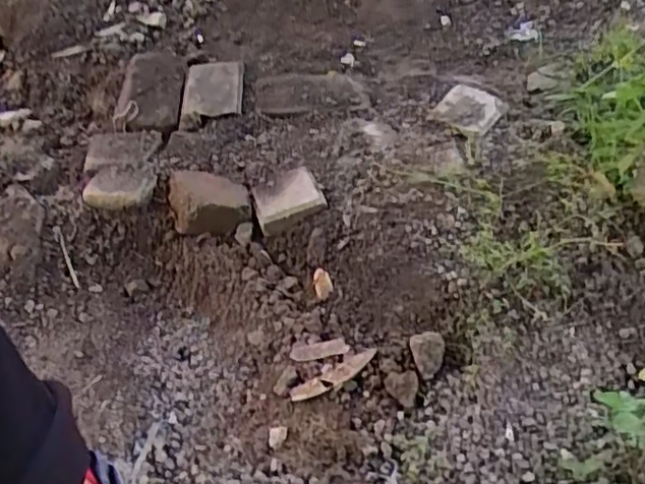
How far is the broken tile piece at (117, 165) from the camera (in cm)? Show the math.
Endpoints: (83, 172), (154, 172)
Physical size ≈ 11.3 cm
Size in pixels = 154 − 83 = 71 px
Focal length ≈ 660 px
Distance from the camera = focal length × physical size ÷ size in pixels = 660 × 11.3 ÷ 71 = 105.0 cm
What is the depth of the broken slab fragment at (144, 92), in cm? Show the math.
Endpoints: (149, 52), (149, 129)
Physical size ≈ 13.7 cm
Size in pixels = 129 − 52 = 77 px
Distance from the camera = focal length × physical size ÷ size in pixels = 660 × 13.7 ÷ 77 = 117.4 cm
